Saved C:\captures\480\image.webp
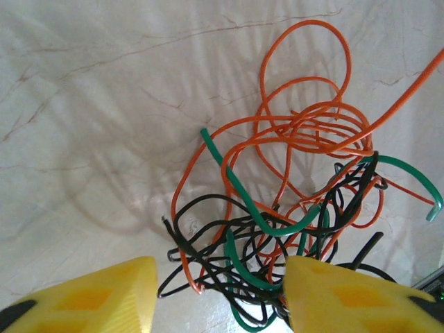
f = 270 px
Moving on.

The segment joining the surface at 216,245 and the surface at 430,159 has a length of 21.9 cm.
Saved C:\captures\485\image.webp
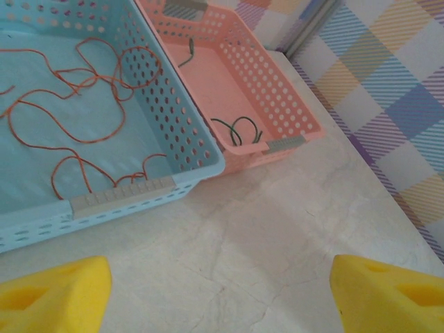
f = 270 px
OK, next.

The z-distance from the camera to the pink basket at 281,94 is 45.3 cm.
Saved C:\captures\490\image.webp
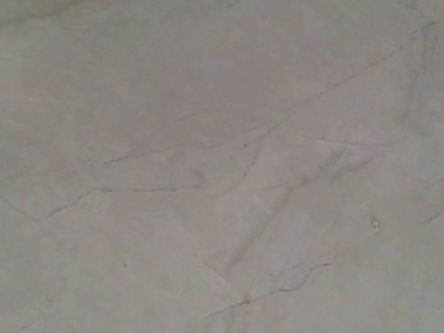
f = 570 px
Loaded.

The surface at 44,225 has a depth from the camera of 30.0 cm.
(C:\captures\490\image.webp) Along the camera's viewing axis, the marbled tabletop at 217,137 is 33.6 cm out.
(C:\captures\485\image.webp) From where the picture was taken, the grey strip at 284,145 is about 33.9 cm away.
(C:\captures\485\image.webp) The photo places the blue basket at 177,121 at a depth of 31.3 cm.
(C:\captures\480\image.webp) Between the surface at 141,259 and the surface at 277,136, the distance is 8.5 cm.
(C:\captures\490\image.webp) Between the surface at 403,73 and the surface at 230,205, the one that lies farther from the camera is the surface at 403,73.
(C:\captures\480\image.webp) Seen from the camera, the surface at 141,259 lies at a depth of 8.7 cm.
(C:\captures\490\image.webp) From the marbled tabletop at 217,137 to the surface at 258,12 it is 9.6 cm.
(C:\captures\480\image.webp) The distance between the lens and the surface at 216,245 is 13.4 cm.
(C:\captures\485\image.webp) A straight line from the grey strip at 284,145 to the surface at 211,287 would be 18.6 cm long.
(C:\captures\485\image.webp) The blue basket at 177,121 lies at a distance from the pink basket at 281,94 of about 21.8 cm.
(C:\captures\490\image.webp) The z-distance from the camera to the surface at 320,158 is 34.6 cm.
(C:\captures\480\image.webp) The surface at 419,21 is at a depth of 16.4 cm.
